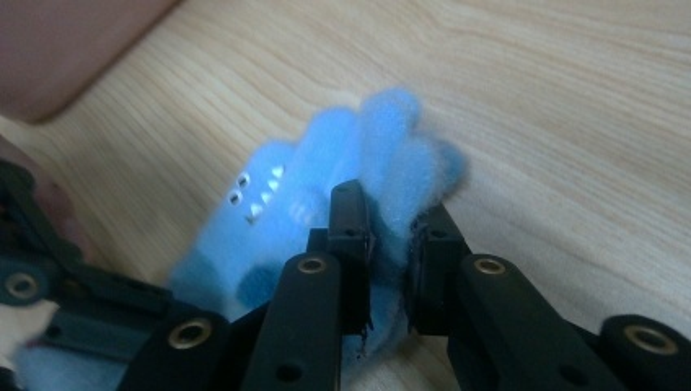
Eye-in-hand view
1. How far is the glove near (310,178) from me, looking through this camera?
That's 107mm.
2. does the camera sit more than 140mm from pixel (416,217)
Nope
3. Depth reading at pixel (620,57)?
It's about 123mm away.
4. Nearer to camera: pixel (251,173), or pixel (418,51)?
That would be pixel (251,173).
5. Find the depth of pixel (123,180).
Depth: 166mm.
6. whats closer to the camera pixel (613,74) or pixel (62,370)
Pixel (62,370) is in front.
